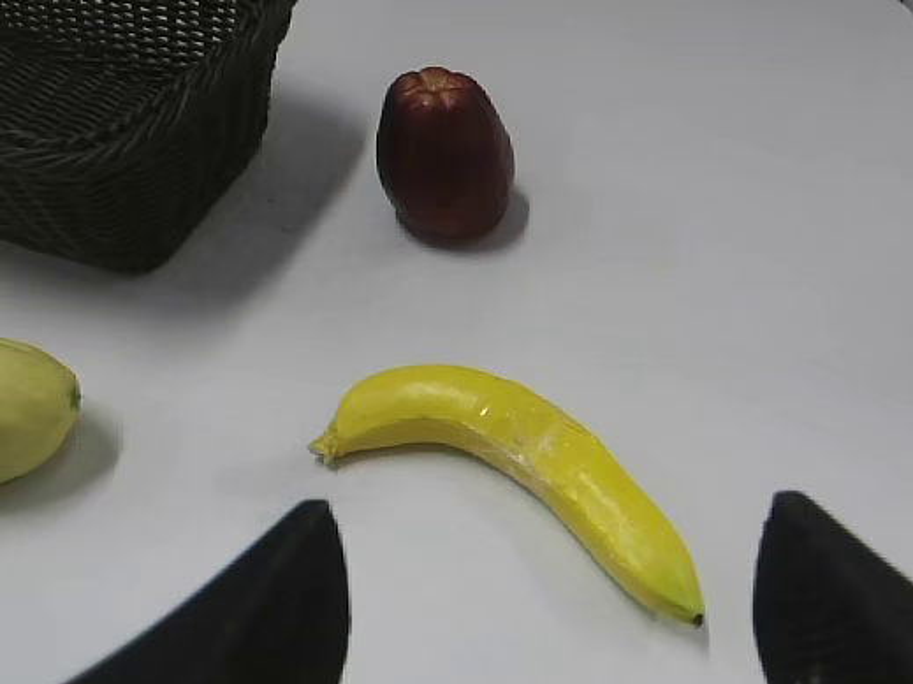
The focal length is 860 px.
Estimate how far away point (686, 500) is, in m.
0.379
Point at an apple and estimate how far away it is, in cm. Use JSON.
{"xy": [445, 153], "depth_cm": 41.6}
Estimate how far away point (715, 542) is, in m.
0.368
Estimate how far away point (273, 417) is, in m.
0.391
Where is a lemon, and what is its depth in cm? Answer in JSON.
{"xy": [30, 408], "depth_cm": 33.7}
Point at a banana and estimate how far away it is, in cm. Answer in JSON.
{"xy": [519, 466], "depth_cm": 35.8}
